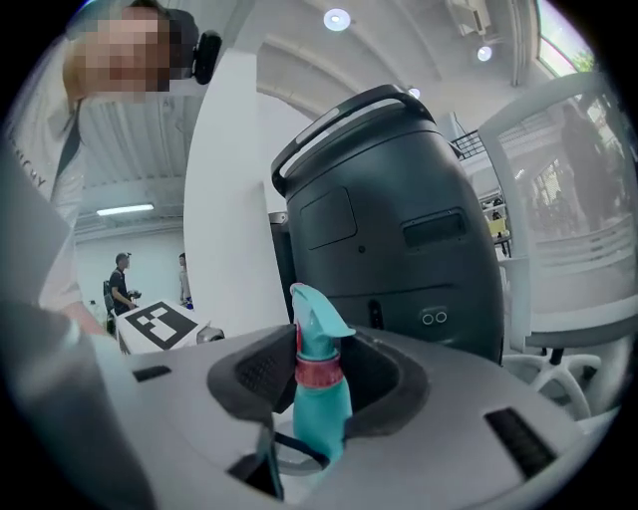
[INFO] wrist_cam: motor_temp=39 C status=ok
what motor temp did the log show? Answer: The log shows a motor temp of 39 C.
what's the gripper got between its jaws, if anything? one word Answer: bottle
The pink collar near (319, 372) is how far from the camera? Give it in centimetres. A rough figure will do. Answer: 8
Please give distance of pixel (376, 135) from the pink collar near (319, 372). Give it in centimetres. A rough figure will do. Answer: 41
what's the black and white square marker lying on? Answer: a white box or table
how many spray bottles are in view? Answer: one
